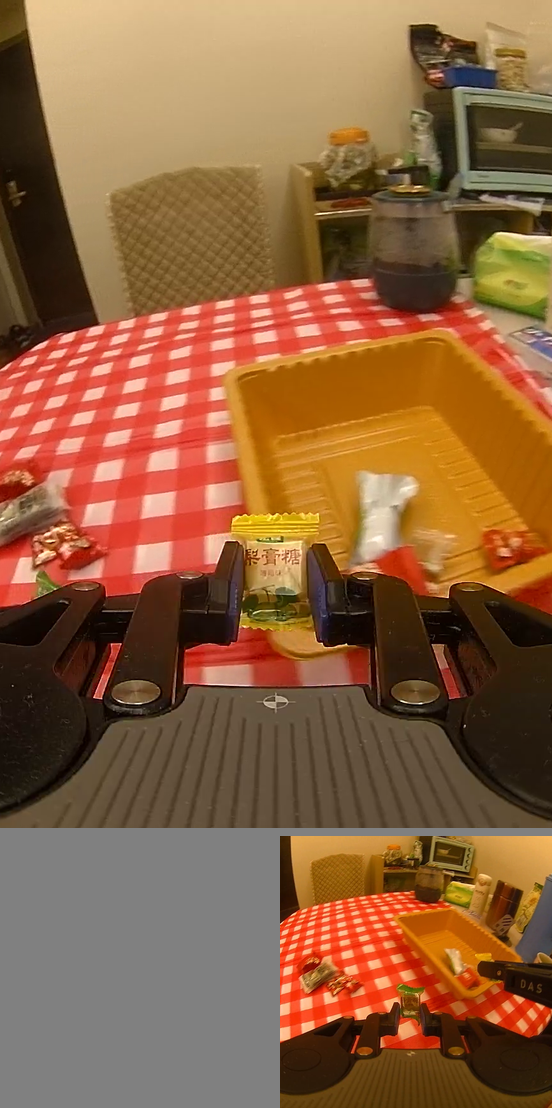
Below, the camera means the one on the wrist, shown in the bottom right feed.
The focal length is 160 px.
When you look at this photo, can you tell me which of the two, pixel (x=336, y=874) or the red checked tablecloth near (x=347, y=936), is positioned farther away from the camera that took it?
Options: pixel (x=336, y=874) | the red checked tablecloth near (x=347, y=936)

pixel (x=336, y=874)

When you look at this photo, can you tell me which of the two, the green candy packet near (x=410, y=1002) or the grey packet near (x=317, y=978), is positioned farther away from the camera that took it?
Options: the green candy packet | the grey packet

the grey packet

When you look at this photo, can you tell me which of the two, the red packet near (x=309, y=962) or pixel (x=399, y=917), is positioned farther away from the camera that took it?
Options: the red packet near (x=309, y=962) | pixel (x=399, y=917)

pixel (x=399, y=917)

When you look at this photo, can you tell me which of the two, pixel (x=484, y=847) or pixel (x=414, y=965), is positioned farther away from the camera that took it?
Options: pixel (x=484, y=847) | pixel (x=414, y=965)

pixel (x=484, y=847)

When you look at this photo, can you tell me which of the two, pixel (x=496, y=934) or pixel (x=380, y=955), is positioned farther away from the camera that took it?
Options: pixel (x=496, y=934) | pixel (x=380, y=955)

pixel (x=496, y=934)

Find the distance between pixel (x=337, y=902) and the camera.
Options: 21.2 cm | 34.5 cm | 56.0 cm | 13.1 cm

56.0 cm

